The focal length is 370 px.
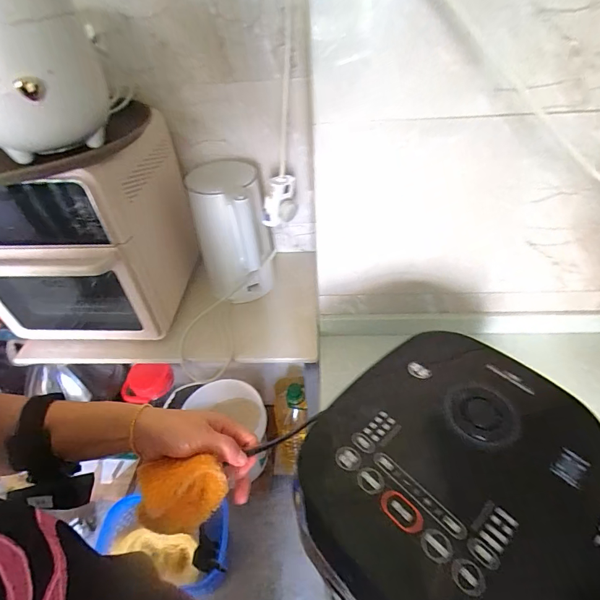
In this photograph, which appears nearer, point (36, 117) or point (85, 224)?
point (36, 117)

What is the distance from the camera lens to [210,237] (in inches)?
28.83

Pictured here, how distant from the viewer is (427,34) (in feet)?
1.392

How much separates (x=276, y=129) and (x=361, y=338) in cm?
50.3

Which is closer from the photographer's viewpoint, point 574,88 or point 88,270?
point 574,88

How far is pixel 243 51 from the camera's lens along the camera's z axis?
0.627 metres

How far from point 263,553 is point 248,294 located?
0.844 m

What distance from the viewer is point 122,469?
1.186m

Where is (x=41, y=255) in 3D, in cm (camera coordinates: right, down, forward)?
(-40.1, -7.0, 57.2)

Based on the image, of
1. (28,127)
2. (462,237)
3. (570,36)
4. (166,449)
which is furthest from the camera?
(462,237)

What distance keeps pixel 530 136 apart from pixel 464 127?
0.090m

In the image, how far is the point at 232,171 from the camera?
0.735 metres

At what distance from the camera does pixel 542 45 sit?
41.5 cm

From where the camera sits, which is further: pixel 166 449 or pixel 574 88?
pixel 574 88

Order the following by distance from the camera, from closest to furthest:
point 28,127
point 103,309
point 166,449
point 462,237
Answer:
1. point 166,449
2. point 28,127
3. point 462,237
4. point 103,309

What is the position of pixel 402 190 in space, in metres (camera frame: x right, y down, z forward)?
(0.151, -0.161, 0.539)

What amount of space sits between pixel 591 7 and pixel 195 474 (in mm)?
612

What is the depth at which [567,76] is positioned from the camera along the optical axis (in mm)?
429

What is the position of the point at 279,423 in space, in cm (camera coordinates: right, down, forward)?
(-6.5, 39.7, 118.4)

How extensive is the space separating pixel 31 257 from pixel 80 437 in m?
0.365

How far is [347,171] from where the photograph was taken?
1.739 feet

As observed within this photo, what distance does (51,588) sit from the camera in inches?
8.28

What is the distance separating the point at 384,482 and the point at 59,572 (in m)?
0.246
